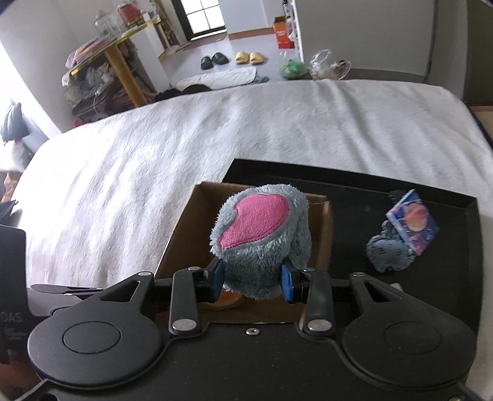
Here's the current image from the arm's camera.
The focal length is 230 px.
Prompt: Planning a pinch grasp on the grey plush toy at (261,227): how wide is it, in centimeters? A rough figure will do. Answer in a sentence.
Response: The width of the grey plush toy at (261,227) is 6 cm.

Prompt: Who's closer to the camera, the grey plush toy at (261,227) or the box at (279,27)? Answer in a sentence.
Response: The nearer to the camera, of the grey plush toy at (261,227) and the box at (279,27), is the grey plush toy.

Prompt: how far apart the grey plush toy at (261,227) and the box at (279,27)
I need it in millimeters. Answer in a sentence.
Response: The 3D distance between the grey plush toy at (261,227) and the box at (279,27) comes to 2022 mm.

